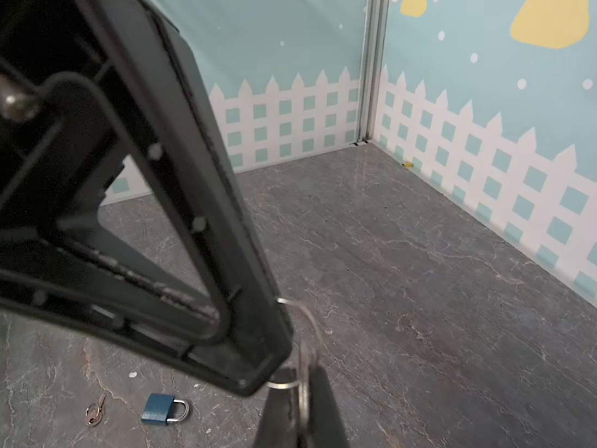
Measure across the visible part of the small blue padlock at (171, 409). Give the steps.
Physical size ≈ 4.3 cm
Endpoints: (144, 408), (189, 410)
Size in pixels = √((189 − 144)² + (410 − 408)²) = 45 px
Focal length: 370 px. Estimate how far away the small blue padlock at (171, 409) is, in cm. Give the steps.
Distance = focal length × physical size / size in pixels = 370 × 4.3 / 45 = 35.4 cm
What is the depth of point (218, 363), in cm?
7.7
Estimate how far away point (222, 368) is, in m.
0.077
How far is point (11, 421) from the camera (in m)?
0.358
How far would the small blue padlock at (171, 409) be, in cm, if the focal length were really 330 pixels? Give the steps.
Distance = focal length × physical size / size in pixels = 330 × 4.3 / 45 = 31.5 cm
